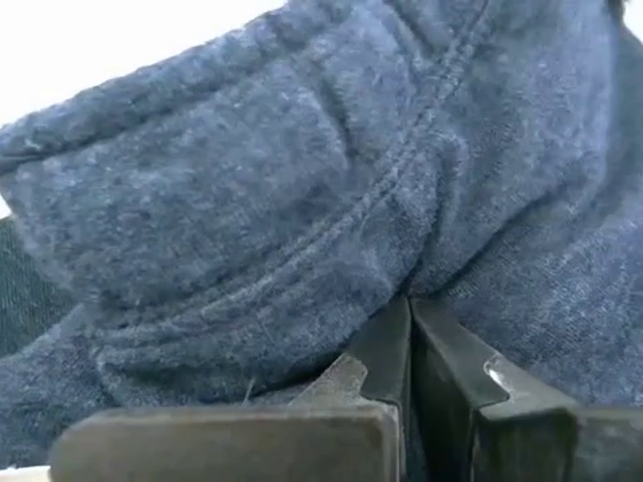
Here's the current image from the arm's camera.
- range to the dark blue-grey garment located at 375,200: 103 millimetres
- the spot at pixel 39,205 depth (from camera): 104 millimetres
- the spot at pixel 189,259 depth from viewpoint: 104 millimetres
